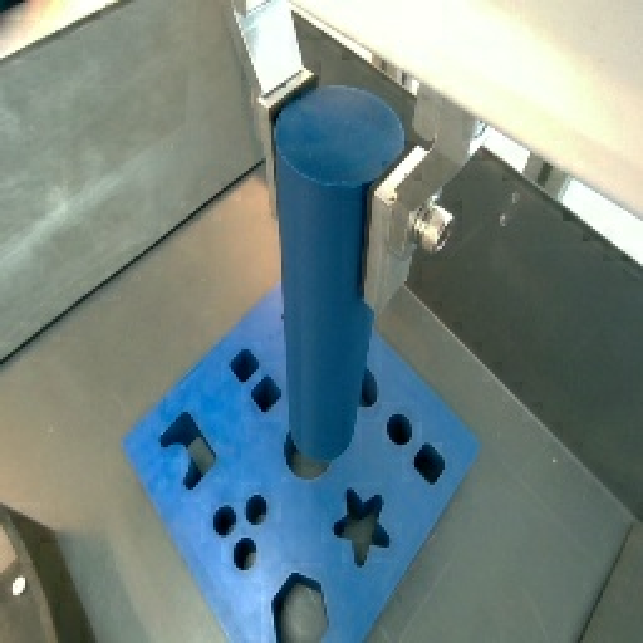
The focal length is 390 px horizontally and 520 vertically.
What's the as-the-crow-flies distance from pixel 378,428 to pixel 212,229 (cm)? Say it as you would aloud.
Thirty-two centimetres.
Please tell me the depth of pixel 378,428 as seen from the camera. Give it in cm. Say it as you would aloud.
Thirty-five centimetres.
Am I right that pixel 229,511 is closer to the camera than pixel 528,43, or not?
Nope.
